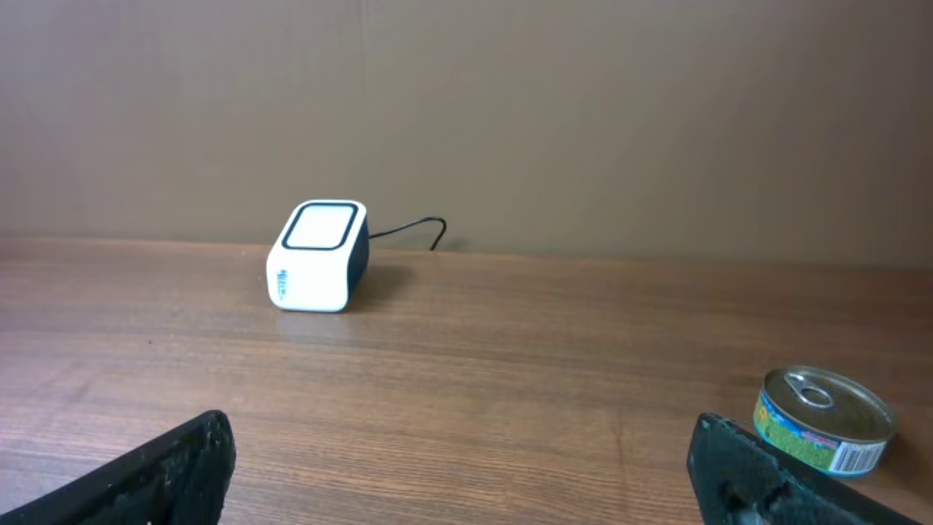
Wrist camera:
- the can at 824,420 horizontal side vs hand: right
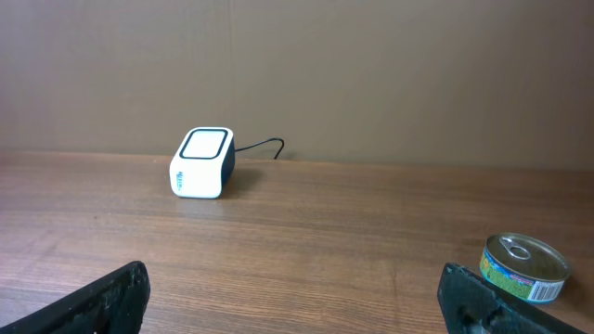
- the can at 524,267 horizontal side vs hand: right
